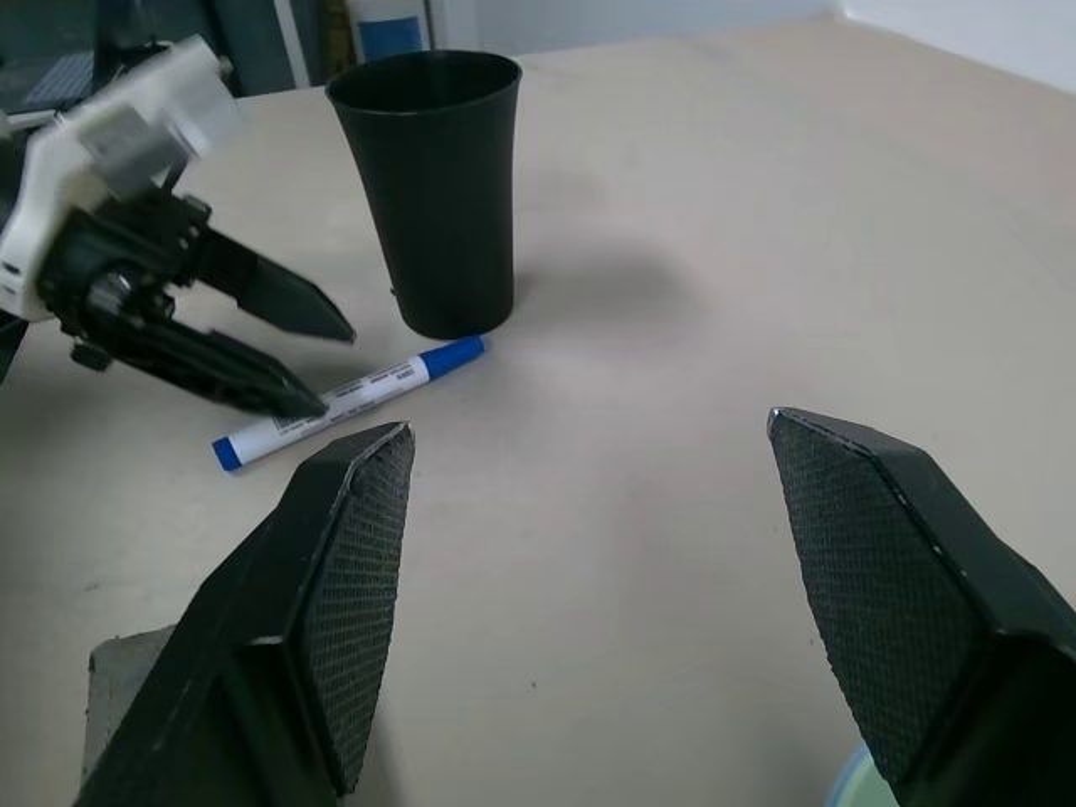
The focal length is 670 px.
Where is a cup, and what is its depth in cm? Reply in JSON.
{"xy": [427, 185], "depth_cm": 27.3}
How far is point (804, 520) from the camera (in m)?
0.09
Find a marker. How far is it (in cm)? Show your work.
Location: (353, 397)
Opposite edges: (219, 458), (483, 339)
Span in pixels = √((483 - 219)² + (458 - 339)²) = 290 px
True span ≈ 12.5 cm
Depth = focal length × true span / span in pixels = 670 × 12.5 / 290 = 28.9 cm
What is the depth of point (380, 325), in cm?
34.3
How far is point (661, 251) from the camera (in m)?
0.38
